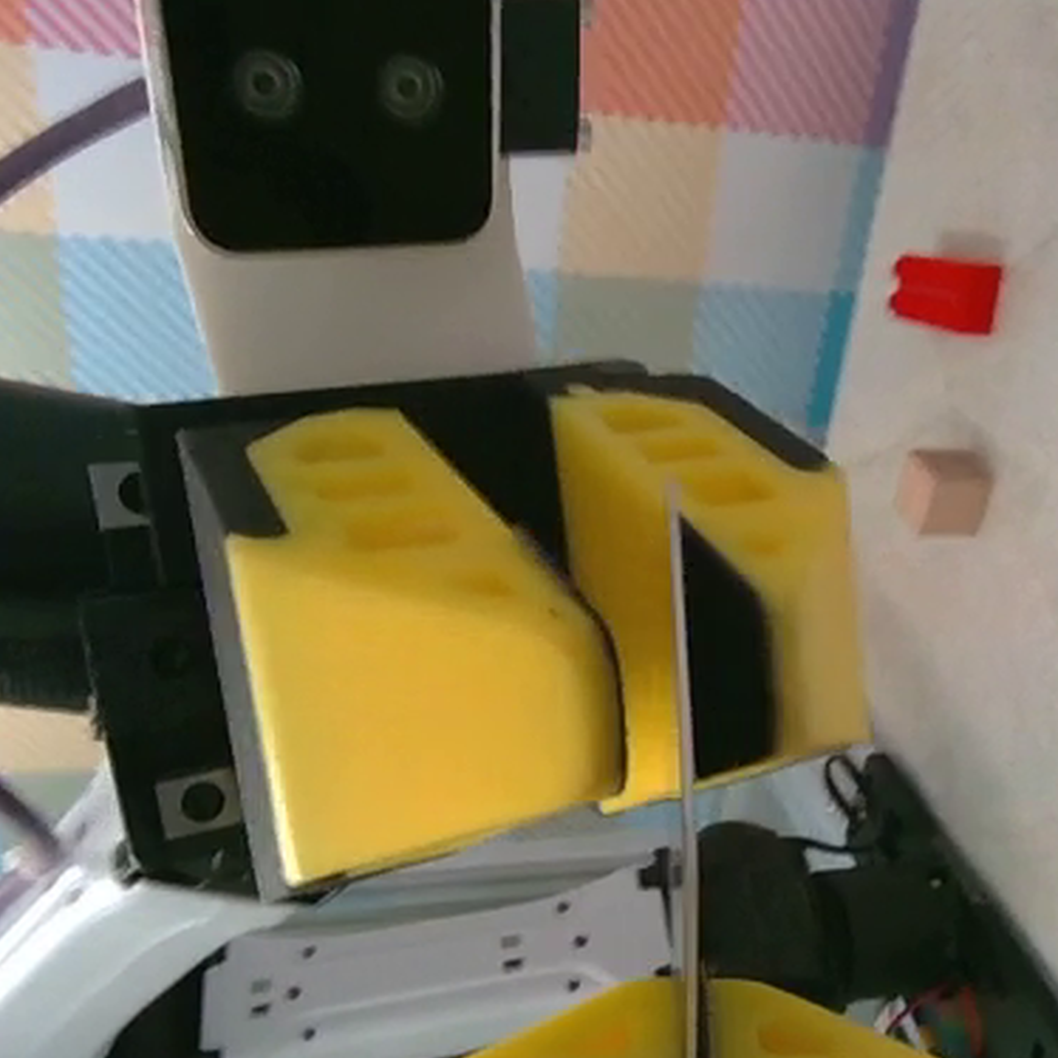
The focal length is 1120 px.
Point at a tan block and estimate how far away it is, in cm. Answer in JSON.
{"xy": [940, 493], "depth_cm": 50.3}
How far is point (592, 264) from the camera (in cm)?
64.6
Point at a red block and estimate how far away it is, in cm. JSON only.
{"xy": [946, 292], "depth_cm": 50.4}
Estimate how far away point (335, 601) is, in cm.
9.7
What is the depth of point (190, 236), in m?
0.145
